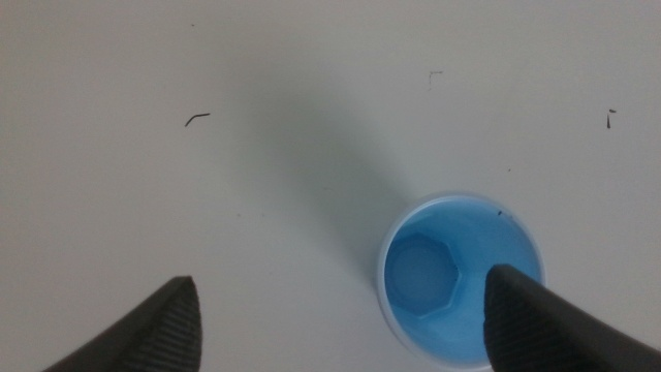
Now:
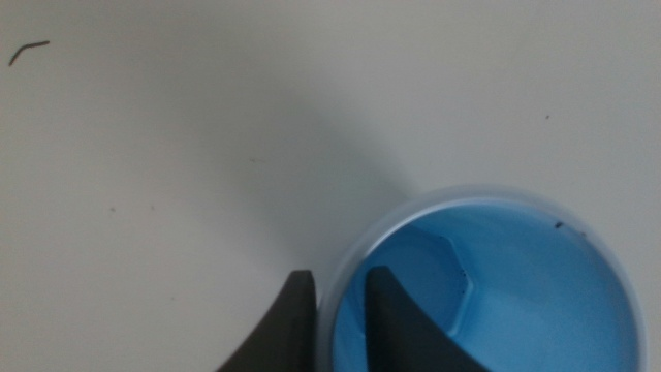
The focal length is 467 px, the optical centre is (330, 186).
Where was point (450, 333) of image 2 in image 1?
[446, 306]
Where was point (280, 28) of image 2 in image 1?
[344, 112]
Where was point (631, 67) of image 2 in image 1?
[561, 144]
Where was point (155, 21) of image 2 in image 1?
[271, 105]
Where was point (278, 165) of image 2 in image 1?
[339, 193]
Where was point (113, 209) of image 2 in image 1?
[240, 214]
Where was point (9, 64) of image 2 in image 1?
[185, 126]
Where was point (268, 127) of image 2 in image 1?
[334, 170]
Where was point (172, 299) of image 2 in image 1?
[272, 270]
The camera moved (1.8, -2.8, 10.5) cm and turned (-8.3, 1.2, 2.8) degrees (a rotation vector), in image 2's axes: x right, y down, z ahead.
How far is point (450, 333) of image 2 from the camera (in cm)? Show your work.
Match in image 1: (446, 306)
Lens distortion: small
With the camera's turn undone = (446, 306) rotated by (8.3, -1.2, -2.8) degrees = (437, 230)
Shift in y = 230 - 333 = -103 px
Pixels from centre = 230 - 186 = 44 px
Depth = (focal length * move down - pixels from centre * move ahead) / shift = (467 * (-2.8) - 44 * 10.5) / (-103) = (-1307.6 - 462) / (-103) = -1769.6 / (-103) = 17.2 cm
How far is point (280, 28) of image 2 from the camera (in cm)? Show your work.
Match in image 1: (344, 112)
Lens distortion: small
With the camera's turn undone = (344, 112) rotated by (8.3, -1.2, -2.8) degrees = (329, 40)
Shift in x = 329 - 280 = 49 px
Pixels from centre = 329 - 330 = -1 px
Depth = (focal length * move right - pixels from centre * move ahead) / shift = (467 * 1.8 - (-1) * 10.5) / 49 = (840.6 - (-10.5)) / 49 = 851.1 / 49 = 17.4 cm
